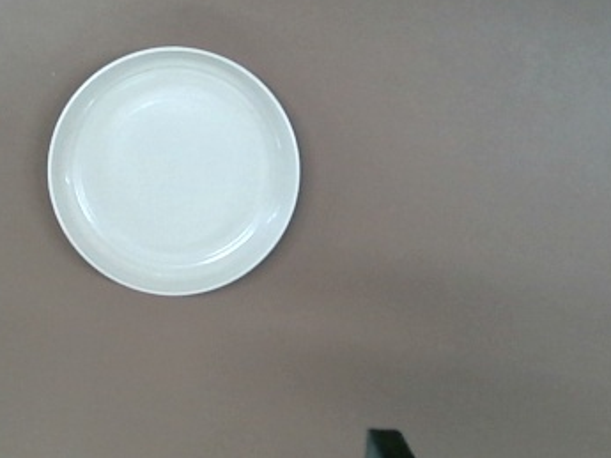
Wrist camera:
(1) Quick sanity check: the surface at <105, 13> more than 70 centimeters out from the camera? (Y/N)
Solution: N
(2) How far does the camera sit from the surface at <71, 257>? A rough figure will do.
Solution: 56 centimeters
(3) How far do you reckon the surface at <71, 257> is from the surface at <160, 260>? A rough figure will do.
Solution: 8 centimeters
(4) Please report the distance between the lens and the surface at <239, 287>. A rough figure will do.
Solution: 58 centimeters
(5) Is it more than 30 centimeters from the camera to the surface at <160, 260>? (Y/N)
Solution: Y
(6) what is distance of the surface at <429, 138> to the camera
A rough figure will do.
Solution: 58 centimeters
(7) Distance from the surface at <429, 138> to the surface at <479, 117>? A rough figure will do.
Solution: 4 centimeters
(8) What distance separates the surface at <479, 117> from the camera? A rough figure will do.
Solution: 58 centimeters
